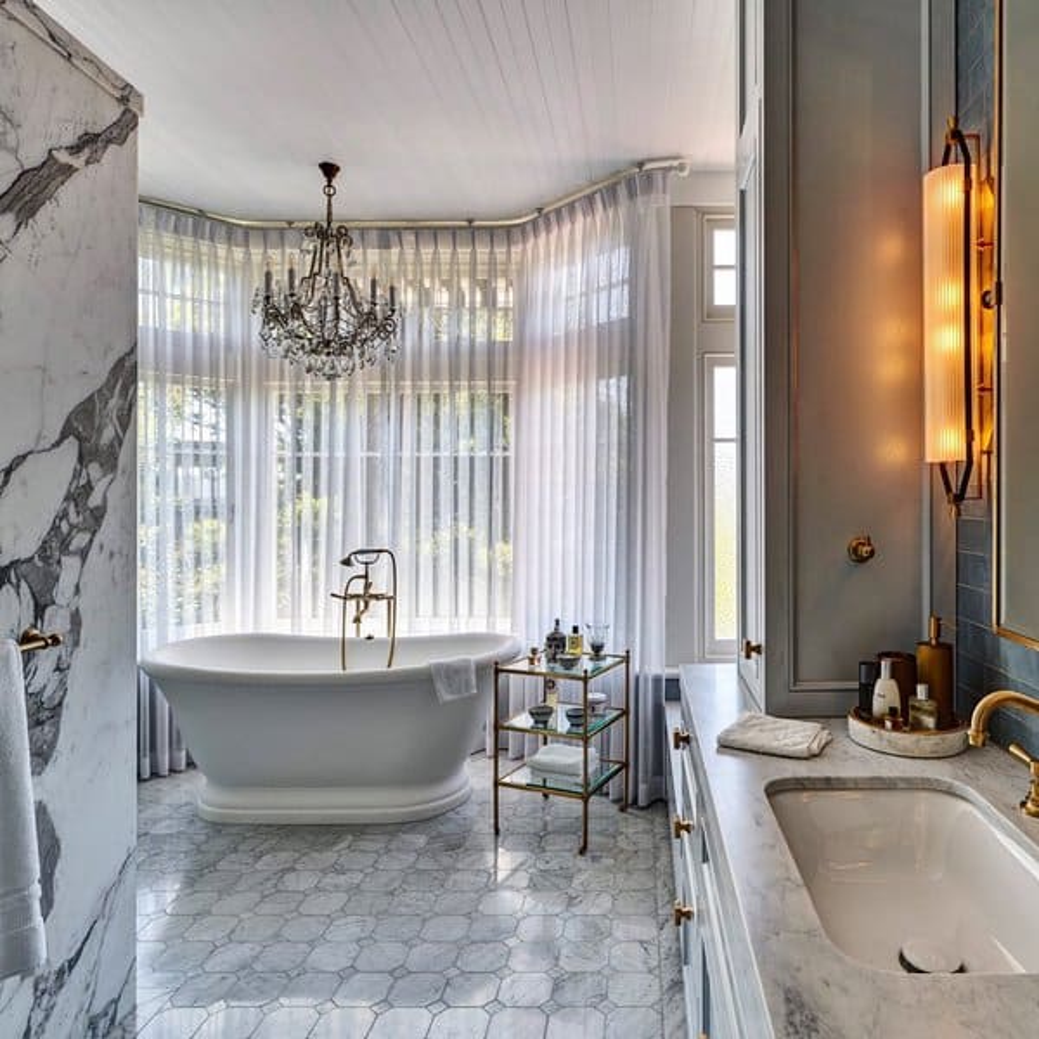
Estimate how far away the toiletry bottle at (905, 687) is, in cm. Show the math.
Edges: (877, 654), (907, 719)
Actual size ~ 14.7 cm
Size in the image = sqrt((907 - 877)**2 + (719 - 654)**2) = 72 px
Focal length ~ 790 px
Depth = focal length * actual size / size in the image = 790 * 14.7 / 72 = 161.3 cm
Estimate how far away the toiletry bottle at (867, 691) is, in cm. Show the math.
Edges: (868, 659), (868, 715)
Actual size ~ 11.8 cm
Size in the image = 715 - 659 = 56 px
Depth = focal length * actual size / size in the image = 790 * 11.8 / 56 = 166.5 cm
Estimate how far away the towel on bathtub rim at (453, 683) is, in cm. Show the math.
Edges: (432, 679), (476, 679)
Actual size ~ 18.4 cm
Size in the image = 476 - 432 = 44 px
Depth = focal length * actual size / size in the image = 790 * 18.4 / 44 = 330.4 cm
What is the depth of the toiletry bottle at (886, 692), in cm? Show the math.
Edges: (885, 657), (885, 719)
Actual size ~ 12.1 cm
Size in the image = 719 - 657 = 62 px
Depth = focal length * actual size / size in the image = 790 * 12.1 / 62 = 154.2 cm
